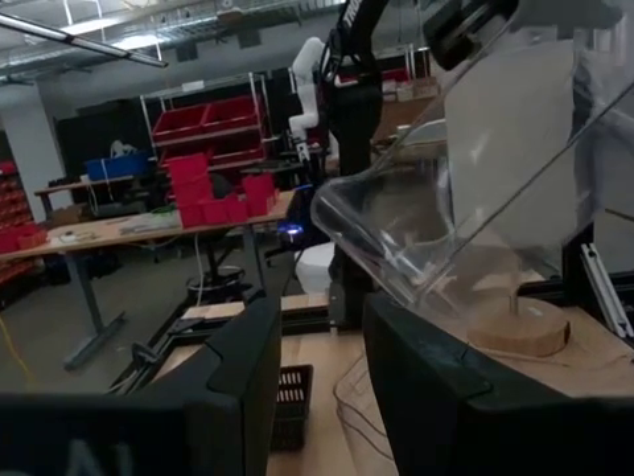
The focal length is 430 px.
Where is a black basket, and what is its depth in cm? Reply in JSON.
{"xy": [295, 376], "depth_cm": 59.0}
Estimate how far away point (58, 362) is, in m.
2.87
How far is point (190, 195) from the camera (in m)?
2.36
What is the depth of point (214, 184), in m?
2.50
